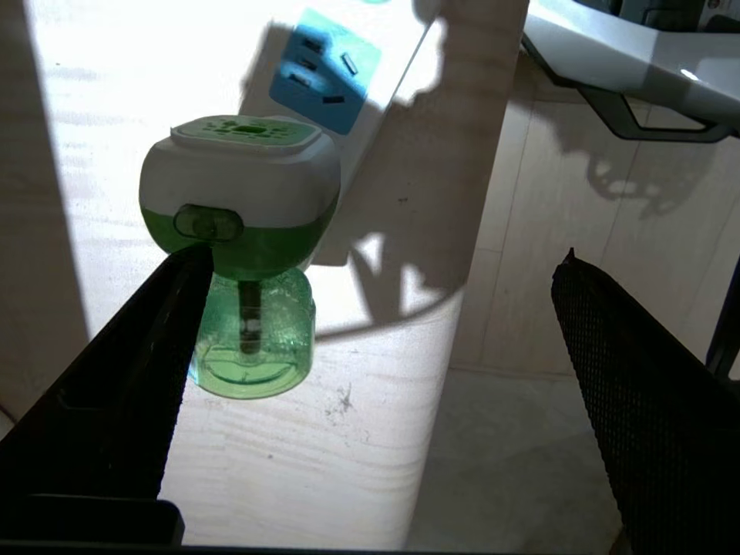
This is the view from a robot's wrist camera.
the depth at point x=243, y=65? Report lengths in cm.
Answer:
around 21.2 centimeters
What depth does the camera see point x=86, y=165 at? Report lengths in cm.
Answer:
around 23.9 centimeters
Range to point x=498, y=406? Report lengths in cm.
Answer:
around 122.5 centimeters
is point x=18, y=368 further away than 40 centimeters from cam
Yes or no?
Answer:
no
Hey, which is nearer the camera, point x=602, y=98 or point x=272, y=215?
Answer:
point x=272, y=215
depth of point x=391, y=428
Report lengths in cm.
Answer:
around 30.2 centimeters
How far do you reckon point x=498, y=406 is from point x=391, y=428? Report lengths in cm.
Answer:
around 99.5 centimeters
